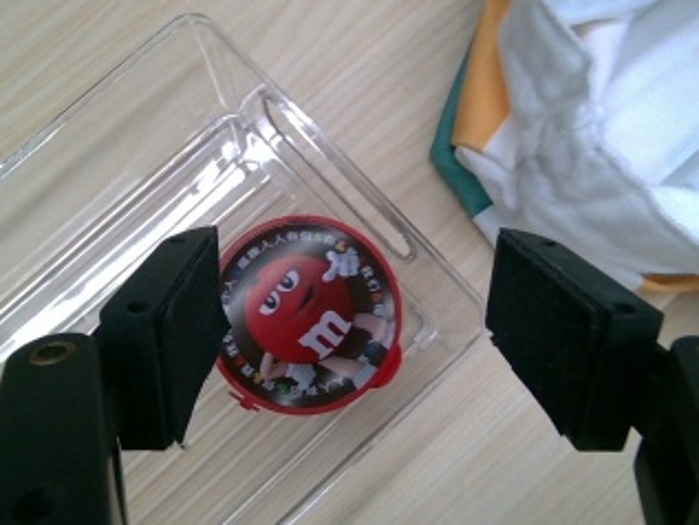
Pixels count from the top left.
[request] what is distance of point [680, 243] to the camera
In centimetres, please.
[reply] approximately 17.1 centimetres
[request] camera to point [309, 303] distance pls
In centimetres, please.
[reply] approximately 15.2 centimetres
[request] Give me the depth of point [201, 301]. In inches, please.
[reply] approximately 3.6 inches
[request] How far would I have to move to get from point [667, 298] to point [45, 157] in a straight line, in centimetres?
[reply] approximately 32.2 centimetres
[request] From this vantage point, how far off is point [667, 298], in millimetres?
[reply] approximately 241 millimetres
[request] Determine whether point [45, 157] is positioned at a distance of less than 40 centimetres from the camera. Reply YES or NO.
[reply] YES
